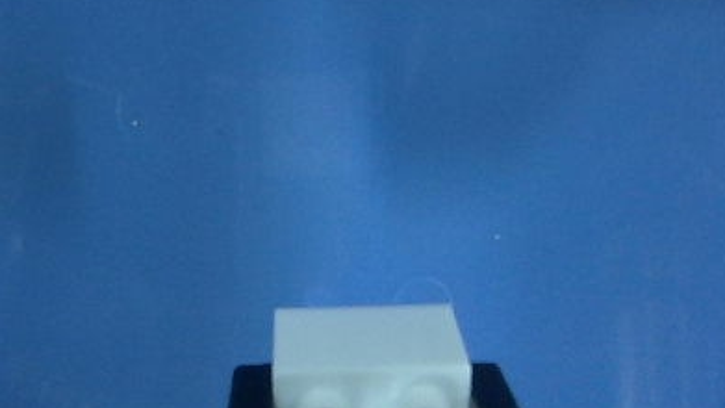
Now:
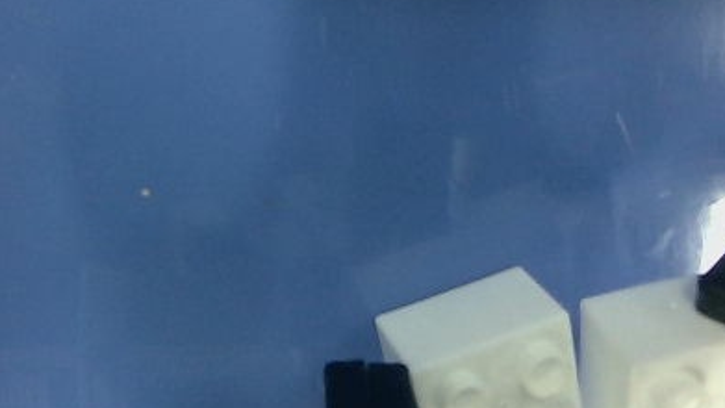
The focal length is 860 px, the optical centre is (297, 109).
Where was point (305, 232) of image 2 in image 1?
[251, 158]
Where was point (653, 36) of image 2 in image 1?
[517, 12]
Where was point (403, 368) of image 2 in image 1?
on the gripper
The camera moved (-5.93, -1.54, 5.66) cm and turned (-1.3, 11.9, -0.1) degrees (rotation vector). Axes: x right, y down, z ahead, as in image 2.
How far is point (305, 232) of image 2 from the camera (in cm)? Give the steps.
Match in image 1: (251, 158)
Lens distortion: small
Without the rotation = (251, 158) rotated by (1.3, -11.9, 0.1) degrees = (67, 139)
Disparity in x = 67 - 305 = -238 px
Pixels from centre = 67 - 297 = -230 px
Depth = (focal length * move right - pixels from centre * move ahead) / disparity = (860 * (-5.93) - (-230) * 5.66) / (-238) = (-5099.8 - (-1301.8)) / (-238) = -3798 / (-238) = 16.0 cm
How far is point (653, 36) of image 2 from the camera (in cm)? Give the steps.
Match in image 1: (517, 12)
Lens distortion: small
Without the rotation = (517, 12) rotated by (1.3, -11.9, 0.1) degrees = (334, -4)
Disparity in x = 334 - 653 = -319 px
Pixels from centre = 334 - 297 = 37 px
Depth = (focal length * move right - pixels from centre * move ahead) / disparity = (860 * (-5.93) - 37 * 5.66) / (-319) = (-5099.8 - 209.42) / (-319) = -5309.22 / (-319) = 16.6 cm
